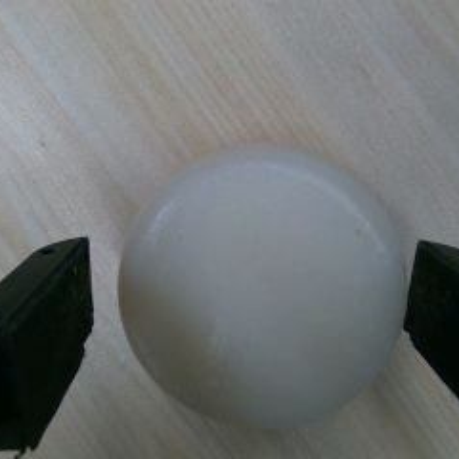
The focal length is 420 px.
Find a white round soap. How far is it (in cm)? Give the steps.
Location: (262, 270)
Endpoints: (122, 255), (403, 315)
Size in the image = √((403 - 122)² + (315 - 255)²) = 287 px
Real size ≈ 6.3 cm
Distance from the camera = focal length · real size / size in the image = 420 · 6.3 / 287 = 9.2 cm
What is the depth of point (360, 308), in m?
0.088
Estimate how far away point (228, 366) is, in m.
0.091
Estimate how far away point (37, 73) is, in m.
0.121
